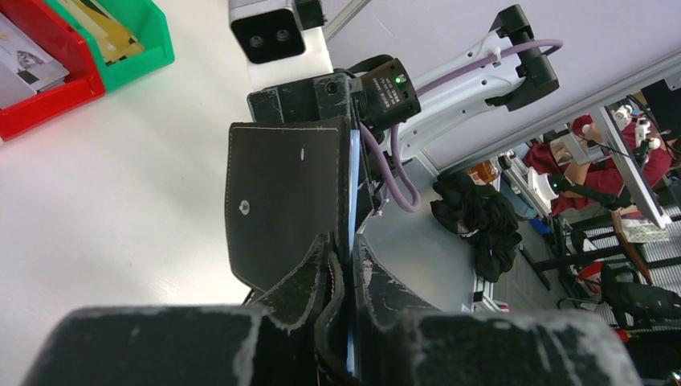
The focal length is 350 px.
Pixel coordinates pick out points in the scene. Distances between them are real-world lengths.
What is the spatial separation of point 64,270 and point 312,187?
13.92 inches

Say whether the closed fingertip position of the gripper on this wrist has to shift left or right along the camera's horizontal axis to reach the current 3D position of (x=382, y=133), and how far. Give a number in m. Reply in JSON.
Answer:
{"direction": "right", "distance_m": 0.038}

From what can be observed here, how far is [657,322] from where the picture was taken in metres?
3.165

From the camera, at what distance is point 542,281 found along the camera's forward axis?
10.980 ft

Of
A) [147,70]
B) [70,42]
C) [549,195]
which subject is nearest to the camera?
[70,42]

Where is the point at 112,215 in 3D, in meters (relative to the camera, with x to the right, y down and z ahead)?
(-0.275, 0.025, 0.406)

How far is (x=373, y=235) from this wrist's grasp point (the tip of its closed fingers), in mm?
562

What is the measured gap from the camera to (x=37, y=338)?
329mm

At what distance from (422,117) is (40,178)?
423mm

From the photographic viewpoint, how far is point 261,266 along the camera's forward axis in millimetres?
186

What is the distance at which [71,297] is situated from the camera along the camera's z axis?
0.355 meters

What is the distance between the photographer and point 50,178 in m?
0.379

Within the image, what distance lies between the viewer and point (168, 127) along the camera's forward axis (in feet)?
1.618

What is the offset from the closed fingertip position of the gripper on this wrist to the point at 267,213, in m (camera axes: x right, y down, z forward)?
(-0.040, -0.008, 0.035)

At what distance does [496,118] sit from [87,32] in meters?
0.800

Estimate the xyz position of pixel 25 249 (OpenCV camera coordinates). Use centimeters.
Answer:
(-32.1, 5.5, 34.5)

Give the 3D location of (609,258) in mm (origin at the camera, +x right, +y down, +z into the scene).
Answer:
(2615, 637, 3426)

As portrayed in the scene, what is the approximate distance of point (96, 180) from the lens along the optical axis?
409mm

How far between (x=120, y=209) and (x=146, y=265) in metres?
0.075

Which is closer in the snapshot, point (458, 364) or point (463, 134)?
point (458, 364)

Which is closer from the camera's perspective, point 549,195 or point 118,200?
point 118,200

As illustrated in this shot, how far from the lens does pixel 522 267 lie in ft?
10.328

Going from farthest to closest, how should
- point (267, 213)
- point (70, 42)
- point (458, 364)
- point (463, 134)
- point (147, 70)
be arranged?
point (463, 134) > point (147, 70) > point (70, 42) > point (267, 213) > point (458, 364)

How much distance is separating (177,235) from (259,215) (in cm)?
31.5

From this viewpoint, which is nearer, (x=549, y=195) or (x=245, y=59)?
(x=245, y=59)

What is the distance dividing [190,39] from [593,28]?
747 mm

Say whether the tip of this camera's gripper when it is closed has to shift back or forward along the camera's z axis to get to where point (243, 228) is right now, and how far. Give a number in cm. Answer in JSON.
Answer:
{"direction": "forward", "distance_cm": 4.7}
